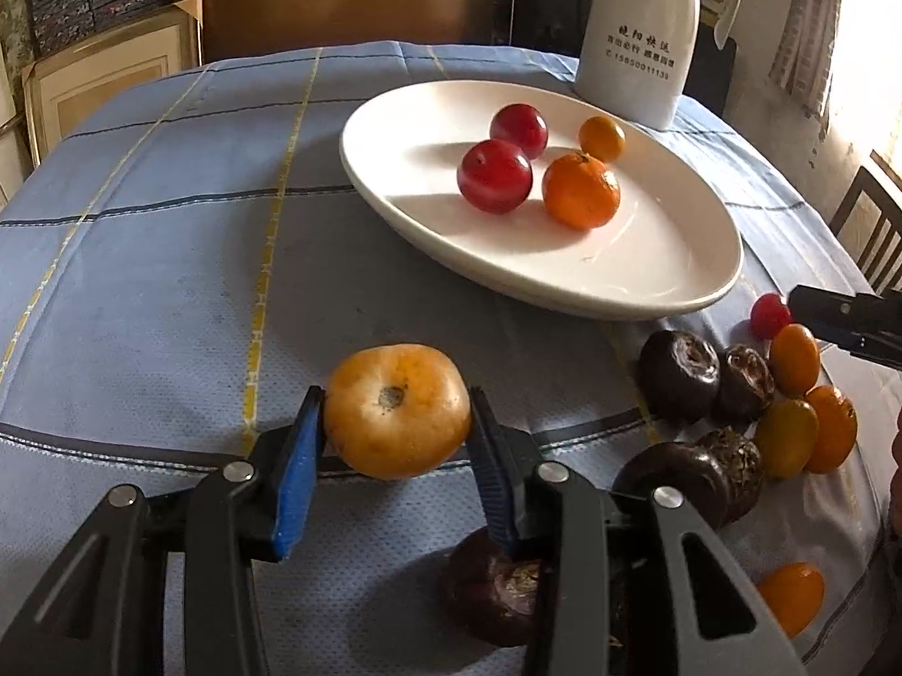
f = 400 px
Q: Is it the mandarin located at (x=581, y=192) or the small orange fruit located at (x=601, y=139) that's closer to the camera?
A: The mandarin sits closer.
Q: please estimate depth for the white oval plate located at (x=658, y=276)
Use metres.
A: Somewhere near 0.183 m.
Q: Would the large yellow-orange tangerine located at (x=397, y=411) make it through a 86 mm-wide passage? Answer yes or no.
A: yes
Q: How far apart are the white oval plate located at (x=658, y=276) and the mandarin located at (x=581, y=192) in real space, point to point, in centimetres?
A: About 6.5 cm, straight-line.
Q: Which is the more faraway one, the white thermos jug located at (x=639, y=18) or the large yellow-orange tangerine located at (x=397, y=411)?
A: It's the white thermos jug.
